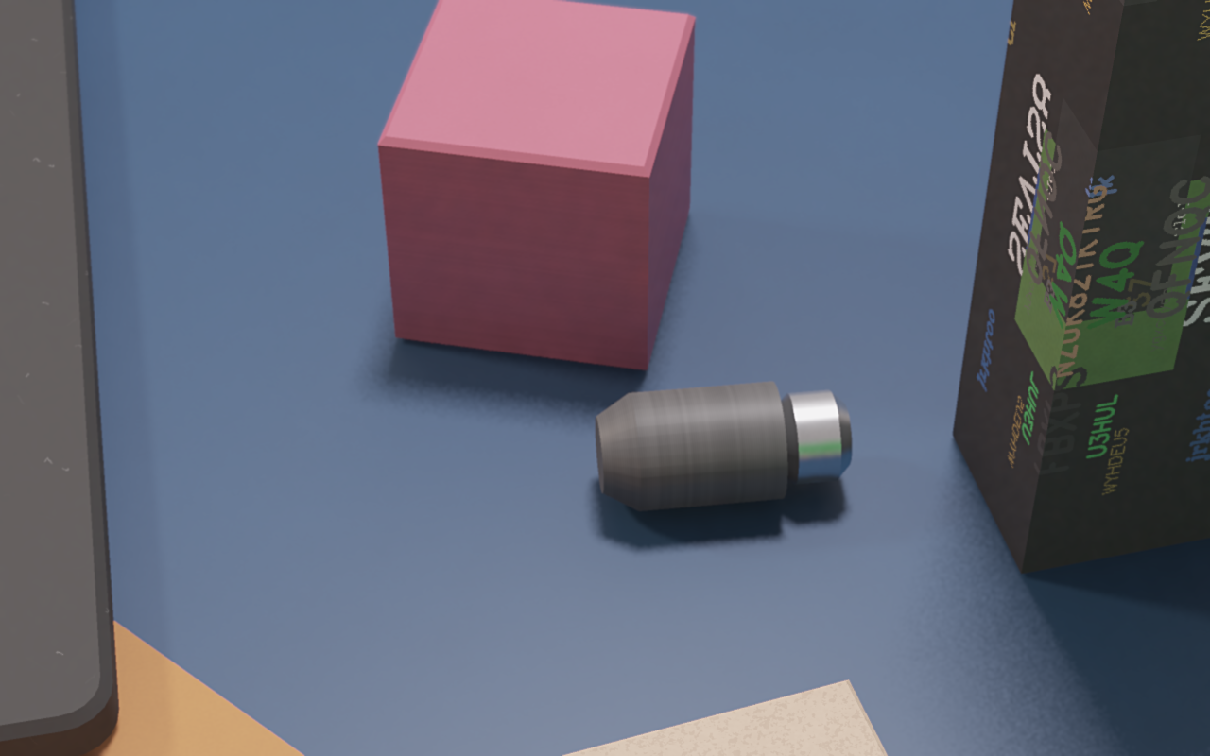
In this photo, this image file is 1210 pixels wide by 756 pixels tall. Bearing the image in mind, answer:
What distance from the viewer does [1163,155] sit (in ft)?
1.267

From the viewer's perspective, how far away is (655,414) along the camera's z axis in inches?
17.91

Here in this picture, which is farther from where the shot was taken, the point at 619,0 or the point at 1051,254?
the point at 619,0

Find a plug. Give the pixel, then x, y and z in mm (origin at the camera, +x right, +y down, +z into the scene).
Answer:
(719, 444), at (22, 13, 453)

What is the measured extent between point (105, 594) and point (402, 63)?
7.46 inches

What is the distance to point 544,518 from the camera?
46.7cm

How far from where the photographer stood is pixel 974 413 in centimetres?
46.6

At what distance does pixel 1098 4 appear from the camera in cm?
37.1

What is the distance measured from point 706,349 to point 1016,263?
9.4cm

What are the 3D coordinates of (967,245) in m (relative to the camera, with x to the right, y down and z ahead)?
(0.083, -0.030, 0.528)

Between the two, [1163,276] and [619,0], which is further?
[619,0]

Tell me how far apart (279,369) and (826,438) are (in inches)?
4.80

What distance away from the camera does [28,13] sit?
1.882ft

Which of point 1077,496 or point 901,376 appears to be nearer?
point 1077,496

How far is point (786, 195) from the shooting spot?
21.30 inches

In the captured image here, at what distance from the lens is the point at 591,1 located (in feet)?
1.962

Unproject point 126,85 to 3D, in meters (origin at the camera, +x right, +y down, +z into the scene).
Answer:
(-0.118, -0.072, 0.573)

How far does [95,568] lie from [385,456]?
67 mm
